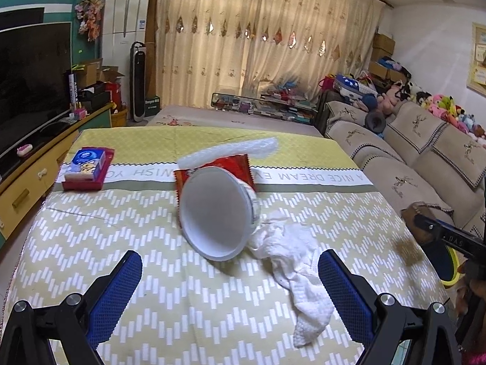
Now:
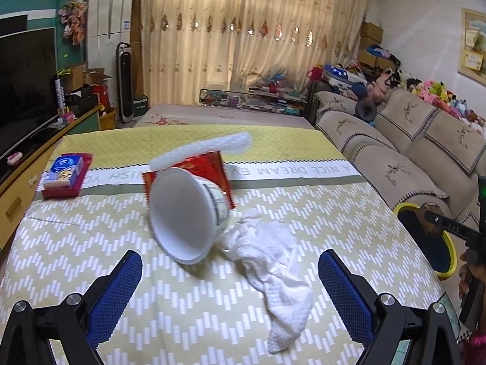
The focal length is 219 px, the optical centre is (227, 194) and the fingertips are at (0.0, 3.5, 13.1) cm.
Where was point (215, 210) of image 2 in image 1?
[251, 209]
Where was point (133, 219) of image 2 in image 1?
[160, 215]
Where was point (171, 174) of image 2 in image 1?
[208, 172]
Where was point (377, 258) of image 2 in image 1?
[389, 262]
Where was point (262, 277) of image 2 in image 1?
[288, 275]
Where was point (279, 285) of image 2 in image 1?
[305, 283]
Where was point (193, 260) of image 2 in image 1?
[225, 257]
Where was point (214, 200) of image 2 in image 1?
[250, 200]
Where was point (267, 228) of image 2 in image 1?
[291, 229]
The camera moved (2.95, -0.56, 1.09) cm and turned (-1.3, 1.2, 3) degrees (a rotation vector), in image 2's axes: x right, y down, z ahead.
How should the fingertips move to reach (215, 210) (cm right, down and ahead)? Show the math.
Match in image 1: (251, 209)
Lens distortion: small
Corrected for the turn = (251, 209) rotated by (1.3, -1.2, -3) degrees = (247, 203)
Disparity in x = 247 - 215 = 32 px
Pixels from centre = 247 - 227 = 20 px
Depth = (focal length · move right - pixels from centre · move ahead) / disparity = (219 · 2.95 - 20 · 1.09) / 32 = (646.05 - 21.8) / 32 = 624.25 / 32 = 19.5 cm
Right of the camera = (x - centre x) · depth / focal length = (215 - 227) · 19.5 / 219 = -1.1 cm
Down from the camera = (y - centre y) · depth / focal length = (210 - 194) · 19.5 / 219 = 1.4 cm
Offset = (right, down, depth) - fingertips = (-1.1, 1.4, 19.5) - (0.0, 3.5, 13.1) = (-1.1, -2.1, 6.4) cm
Between the fingers? no
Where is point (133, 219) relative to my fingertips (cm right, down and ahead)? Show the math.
Match in image 1: (160, 215)
Lens distortion: too large to triangulate
Depth by eye ≈ 25.8 cm
Right of the camera ≈ -11.9 cm
Down from the camera ≈ 3.2 cm
Offset = (right, down, depth) - fingertips = (-11.9, 3.2, 25.8) - (0.0, 3.5, 13.1) = (-11.9, -0.3, 12.7) cm
Between the fingers? no
